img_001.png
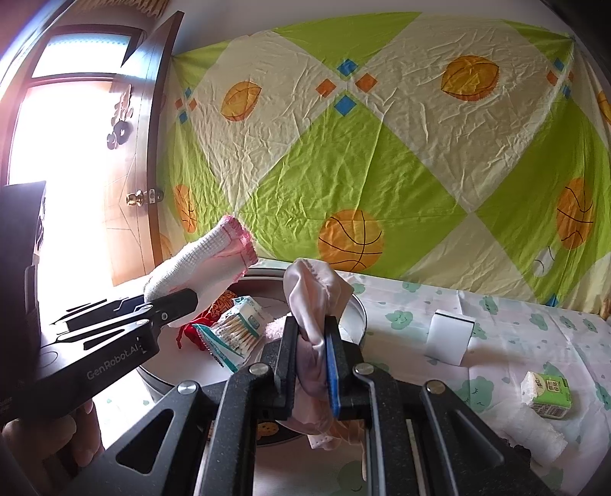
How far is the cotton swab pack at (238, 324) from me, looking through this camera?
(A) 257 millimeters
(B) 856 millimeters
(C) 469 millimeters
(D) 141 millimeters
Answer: A
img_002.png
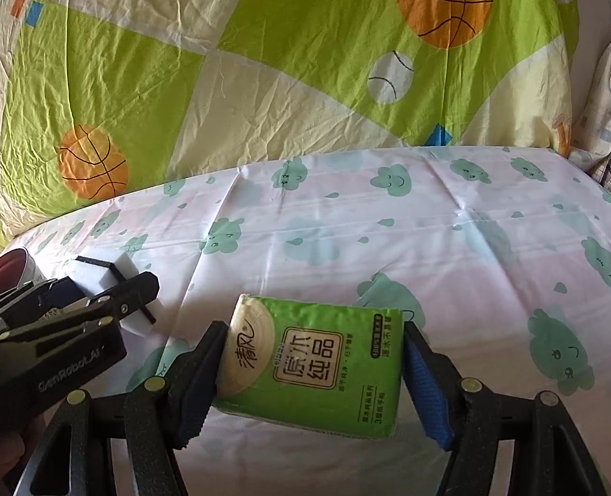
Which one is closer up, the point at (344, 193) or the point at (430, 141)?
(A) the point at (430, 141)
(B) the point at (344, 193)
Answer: B
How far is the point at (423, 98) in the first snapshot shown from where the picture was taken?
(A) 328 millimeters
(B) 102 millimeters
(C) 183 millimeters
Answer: A
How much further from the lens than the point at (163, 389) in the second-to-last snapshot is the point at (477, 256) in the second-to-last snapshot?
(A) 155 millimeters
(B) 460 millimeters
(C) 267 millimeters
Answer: C
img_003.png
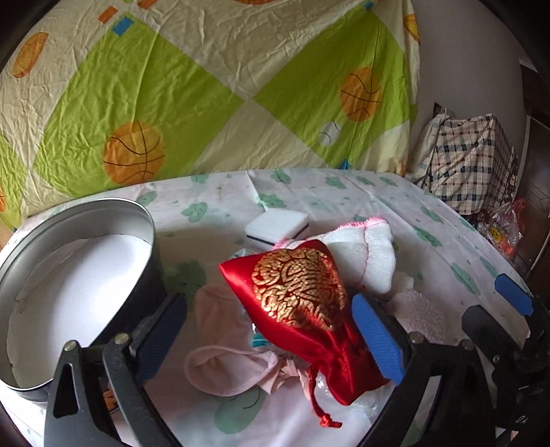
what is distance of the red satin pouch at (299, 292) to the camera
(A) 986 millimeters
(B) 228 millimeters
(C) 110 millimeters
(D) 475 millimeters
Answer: C
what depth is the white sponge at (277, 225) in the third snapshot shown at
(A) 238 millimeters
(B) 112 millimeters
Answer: A
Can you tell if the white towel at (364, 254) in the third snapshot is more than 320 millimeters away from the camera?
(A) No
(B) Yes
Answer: A
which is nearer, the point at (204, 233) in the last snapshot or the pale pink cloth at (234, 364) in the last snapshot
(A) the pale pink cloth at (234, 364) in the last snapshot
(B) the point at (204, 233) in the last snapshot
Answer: A
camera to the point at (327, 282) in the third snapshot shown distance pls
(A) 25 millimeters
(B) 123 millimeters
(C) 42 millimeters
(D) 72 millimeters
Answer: B
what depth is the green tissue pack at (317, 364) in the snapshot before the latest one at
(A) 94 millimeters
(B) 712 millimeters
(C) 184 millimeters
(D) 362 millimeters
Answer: A
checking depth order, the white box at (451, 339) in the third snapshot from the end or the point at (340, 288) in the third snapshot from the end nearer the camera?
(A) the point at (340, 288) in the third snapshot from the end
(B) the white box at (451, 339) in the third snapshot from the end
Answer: A
